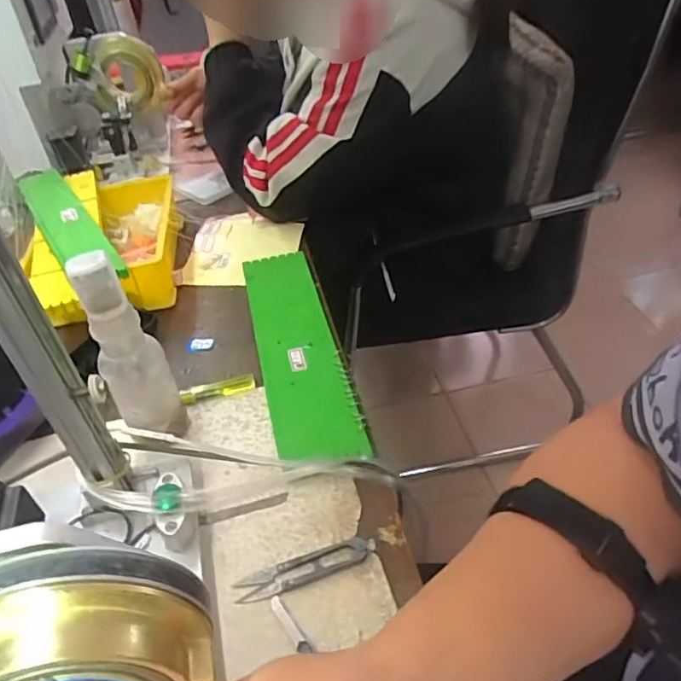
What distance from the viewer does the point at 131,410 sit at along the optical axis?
502 millimetres

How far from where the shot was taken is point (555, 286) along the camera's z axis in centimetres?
109.7

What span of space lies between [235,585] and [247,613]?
2.5cm

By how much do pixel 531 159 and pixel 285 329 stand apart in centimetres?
58.1

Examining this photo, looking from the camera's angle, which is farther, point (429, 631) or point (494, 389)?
point (494, 389)

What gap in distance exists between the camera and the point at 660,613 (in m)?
0.308

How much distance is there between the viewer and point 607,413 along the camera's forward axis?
0.379 metres

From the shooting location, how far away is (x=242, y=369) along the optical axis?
605 mm

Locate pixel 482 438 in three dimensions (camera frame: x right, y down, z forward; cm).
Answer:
(33.5, 23.4, 140.2)

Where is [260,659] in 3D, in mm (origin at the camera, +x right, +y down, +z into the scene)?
(-54, 215, 383)

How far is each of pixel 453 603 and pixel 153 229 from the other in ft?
2.158

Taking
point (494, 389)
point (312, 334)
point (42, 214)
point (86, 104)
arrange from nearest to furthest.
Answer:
point (312, 334) → point (42, 214) → point (86, 104) → point (494, 389)

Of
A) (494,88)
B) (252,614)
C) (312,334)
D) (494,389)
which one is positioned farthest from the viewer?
(494,389)

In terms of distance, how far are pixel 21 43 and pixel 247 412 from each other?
612 millimetres

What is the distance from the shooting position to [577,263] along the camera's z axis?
1.114 metres

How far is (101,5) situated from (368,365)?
0.880 meters

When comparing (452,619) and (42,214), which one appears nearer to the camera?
(452,619)

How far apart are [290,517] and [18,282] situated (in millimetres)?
269

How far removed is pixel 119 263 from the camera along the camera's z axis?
597 mm

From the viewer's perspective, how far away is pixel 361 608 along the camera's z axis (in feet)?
1.344

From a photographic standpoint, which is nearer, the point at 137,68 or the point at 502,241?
the point at 137,68

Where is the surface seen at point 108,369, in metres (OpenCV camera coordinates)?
(-0.194, 0.024, 0.475)

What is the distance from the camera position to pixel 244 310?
2.219 ft
